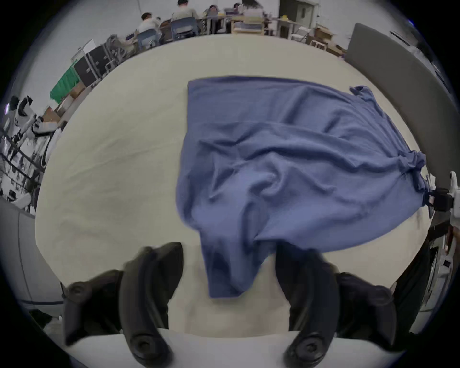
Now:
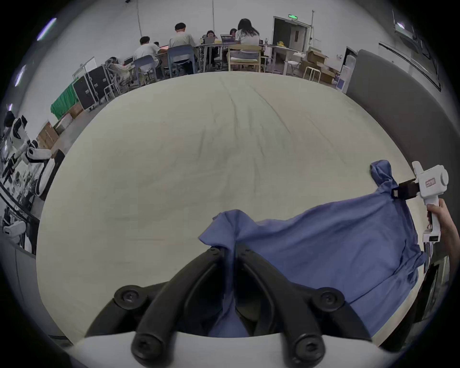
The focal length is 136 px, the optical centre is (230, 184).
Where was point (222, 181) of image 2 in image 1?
[223, 68]
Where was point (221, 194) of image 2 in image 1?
[222, 71]
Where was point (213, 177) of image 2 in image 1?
[217, 67]
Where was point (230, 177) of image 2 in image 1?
[229, 66]
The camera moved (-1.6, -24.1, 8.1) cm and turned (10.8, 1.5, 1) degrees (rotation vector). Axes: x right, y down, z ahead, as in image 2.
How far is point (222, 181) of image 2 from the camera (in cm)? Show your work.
Same point in image 1: (223, 68)
Lens distortion: too large to triangulate
Depth ≈ 23.8 cm
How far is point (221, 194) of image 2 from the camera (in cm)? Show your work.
Same point in image 1: (222, 71)
Lens distortion: too large to triangulate
Depth ≈ 22.5 cm
